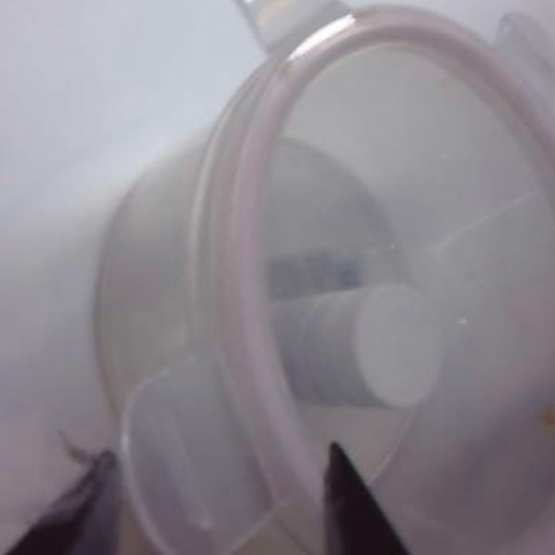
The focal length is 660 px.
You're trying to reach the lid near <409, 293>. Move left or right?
right
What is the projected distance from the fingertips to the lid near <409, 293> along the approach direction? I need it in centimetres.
about 8.3 cm
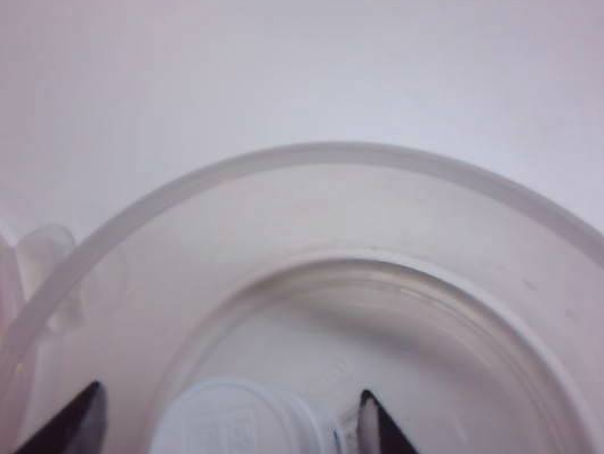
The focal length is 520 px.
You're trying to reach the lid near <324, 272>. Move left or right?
right
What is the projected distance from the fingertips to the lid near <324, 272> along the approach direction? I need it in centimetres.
about 7.4 cm
